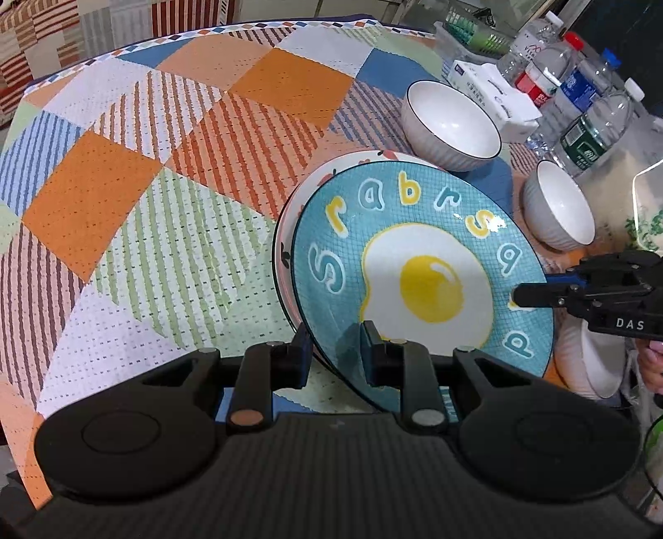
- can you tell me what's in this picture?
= two black grippers are reaching over a colorful table with a blue egg-patterned plate on top of another plate, and white bowls and plastic bottles off to the right.
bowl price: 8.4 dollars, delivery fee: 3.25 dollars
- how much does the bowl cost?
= the bowl costs 8.4 dollars.
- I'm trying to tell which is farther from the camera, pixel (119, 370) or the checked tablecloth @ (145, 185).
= checked tablecloth @ (145, 185)
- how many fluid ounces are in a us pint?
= 16 fluid ounces
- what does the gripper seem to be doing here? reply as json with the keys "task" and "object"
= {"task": "picking up or stacking plates", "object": "blue plate with a fried egg design"}
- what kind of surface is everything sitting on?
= it's all on a table covered with a colorful patchwork-patterned cloth.
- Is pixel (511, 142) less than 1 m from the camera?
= Yes.
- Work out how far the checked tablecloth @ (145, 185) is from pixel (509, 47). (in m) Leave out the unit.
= 0.591
